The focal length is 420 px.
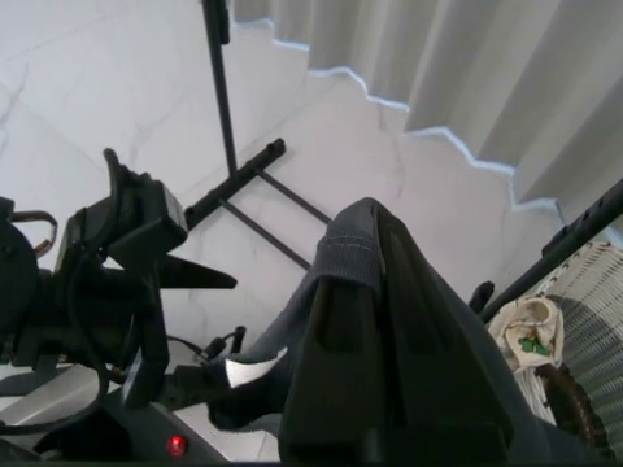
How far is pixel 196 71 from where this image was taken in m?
1.44

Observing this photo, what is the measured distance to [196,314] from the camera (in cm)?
100.7

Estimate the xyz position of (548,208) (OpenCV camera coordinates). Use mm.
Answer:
(717, -77, 1233)

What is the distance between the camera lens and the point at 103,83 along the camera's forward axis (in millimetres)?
1379

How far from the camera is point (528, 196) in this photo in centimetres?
121.1

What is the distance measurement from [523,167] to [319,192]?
614 millimetres

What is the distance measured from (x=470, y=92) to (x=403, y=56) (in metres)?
0.24

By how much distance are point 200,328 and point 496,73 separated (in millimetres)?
1009

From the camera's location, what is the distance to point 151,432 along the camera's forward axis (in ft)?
2.12

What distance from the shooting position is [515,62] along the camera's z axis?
104.0 centimetres

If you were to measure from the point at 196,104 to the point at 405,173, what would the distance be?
0.70m

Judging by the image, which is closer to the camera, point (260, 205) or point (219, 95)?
point (219, 95)

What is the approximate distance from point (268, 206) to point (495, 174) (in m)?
0.72

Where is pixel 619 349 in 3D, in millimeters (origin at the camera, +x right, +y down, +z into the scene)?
(558, 210, 726)

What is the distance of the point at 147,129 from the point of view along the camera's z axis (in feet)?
4.25

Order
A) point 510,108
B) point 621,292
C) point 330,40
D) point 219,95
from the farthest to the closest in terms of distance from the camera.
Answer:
point 330,40, point 510,108, point 219,95, point 621,292

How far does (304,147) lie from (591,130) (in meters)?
0.77

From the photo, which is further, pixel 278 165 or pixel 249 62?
pixel 249 62

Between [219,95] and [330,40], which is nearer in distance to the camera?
[219,95]

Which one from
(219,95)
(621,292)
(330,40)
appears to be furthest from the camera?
(330,40)

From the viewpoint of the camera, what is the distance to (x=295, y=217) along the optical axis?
3.829 feet

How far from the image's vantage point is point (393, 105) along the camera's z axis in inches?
55.47

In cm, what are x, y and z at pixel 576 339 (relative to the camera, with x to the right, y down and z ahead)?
(52.6, 20.9, 80.0)
